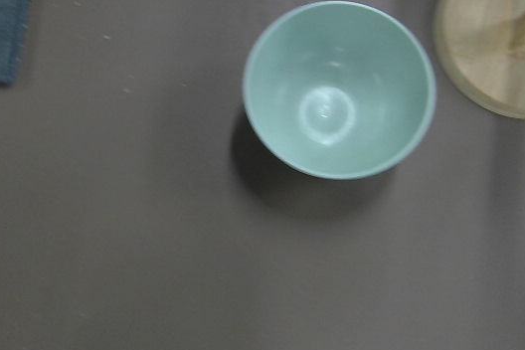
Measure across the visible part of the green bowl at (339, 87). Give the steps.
Physical size ≈ 13.5 cm
Edge pixels: (244, 89), (435, 89)
Size in the image = 435 − 244 = 191 px
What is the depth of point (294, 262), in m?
0.35
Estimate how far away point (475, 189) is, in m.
0.37
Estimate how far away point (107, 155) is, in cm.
36.7
